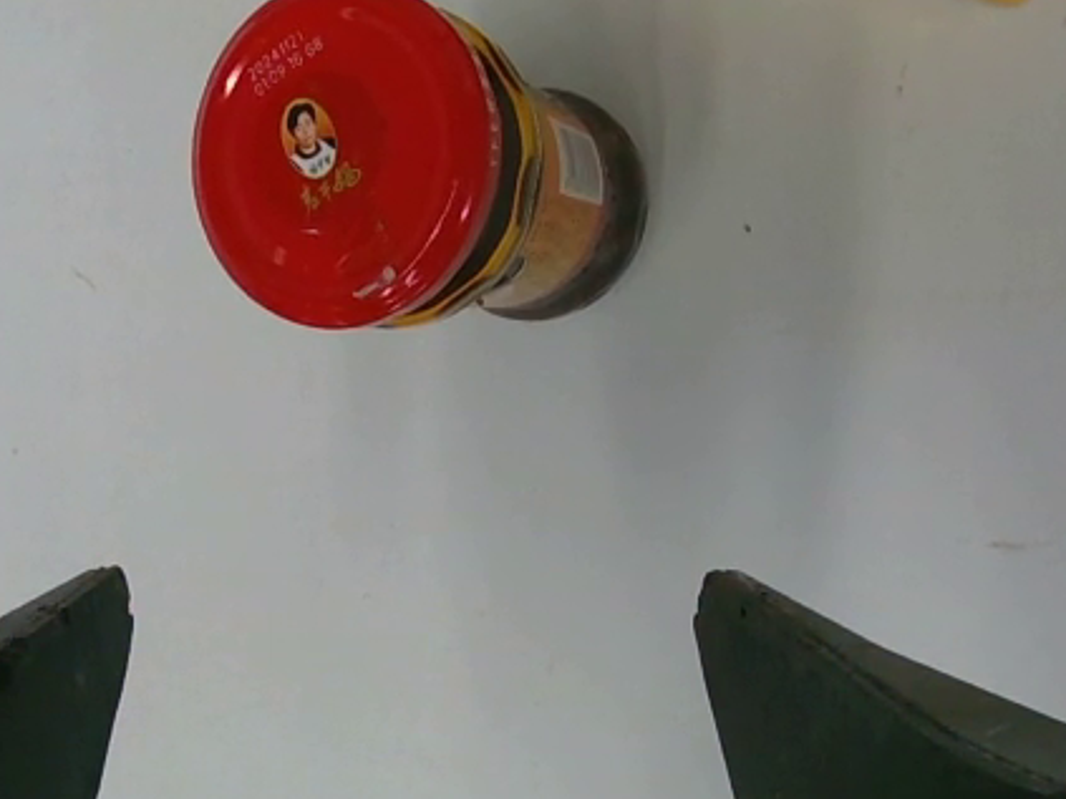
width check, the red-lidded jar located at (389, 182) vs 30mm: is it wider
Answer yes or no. Yes.
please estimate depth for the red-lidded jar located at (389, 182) Approximately 0.181m.
